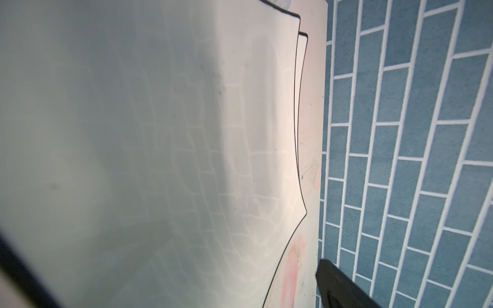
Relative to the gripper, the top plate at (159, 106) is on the left.
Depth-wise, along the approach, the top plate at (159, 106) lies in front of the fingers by 4.6 centimeters.
